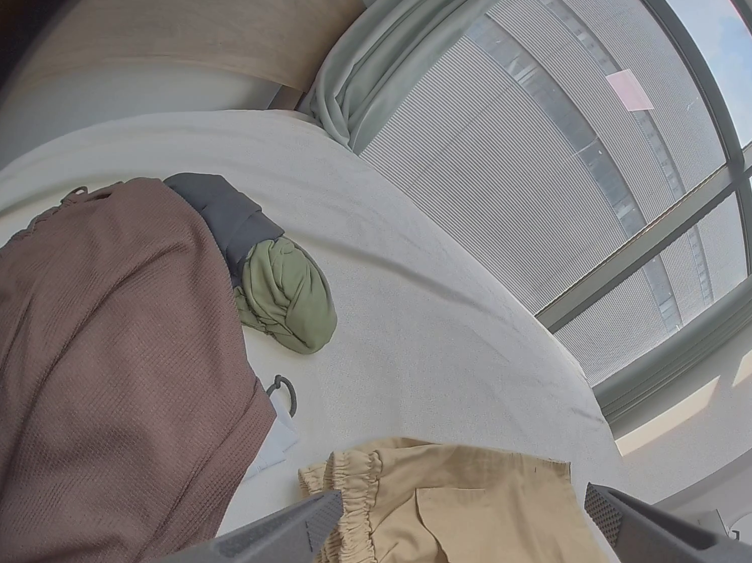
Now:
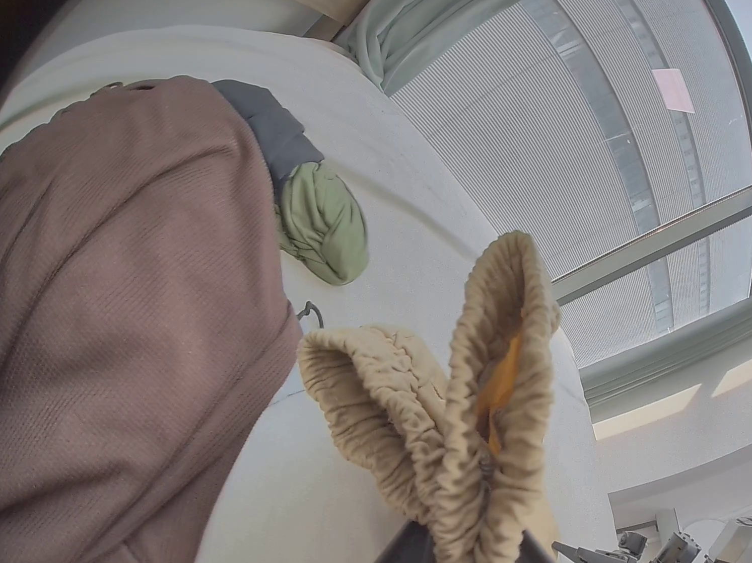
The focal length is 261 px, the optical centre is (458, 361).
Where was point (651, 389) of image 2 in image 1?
[672, 392]
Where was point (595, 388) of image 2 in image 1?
[613, 403]
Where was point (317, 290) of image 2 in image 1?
[287, 361]
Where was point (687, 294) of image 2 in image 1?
[689, 287]
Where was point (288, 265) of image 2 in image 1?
[257, 342]
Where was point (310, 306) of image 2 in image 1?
[279, 379]
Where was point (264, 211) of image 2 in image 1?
[221, 299]
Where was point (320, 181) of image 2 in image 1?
[276, 258]
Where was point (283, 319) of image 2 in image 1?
[249, 398]
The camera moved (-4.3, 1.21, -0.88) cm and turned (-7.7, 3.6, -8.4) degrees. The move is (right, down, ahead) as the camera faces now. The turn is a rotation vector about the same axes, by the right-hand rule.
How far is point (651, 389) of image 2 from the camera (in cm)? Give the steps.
Same point in image 1: (672, 392)
Lens distortion: too large to triangulate
Depth by eye ≈ 182.6 cm
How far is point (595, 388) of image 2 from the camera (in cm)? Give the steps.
Same point in image 1: (613, 403)
Lens distortion: too large to triangulate
Depth by eye ≈ 187.5 cm
